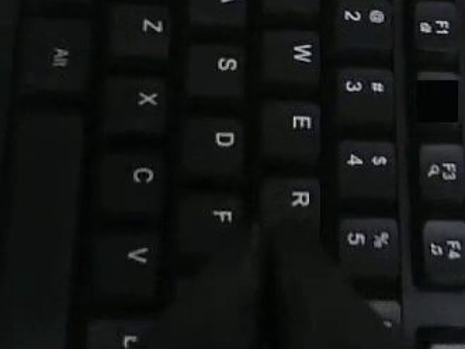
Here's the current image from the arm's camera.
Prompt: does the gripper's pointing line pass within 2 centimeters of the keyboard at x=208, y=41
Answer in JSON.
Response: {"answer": false}

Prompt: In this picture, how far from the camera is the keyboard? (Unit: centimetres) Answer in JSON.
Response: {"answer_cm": 17.4}

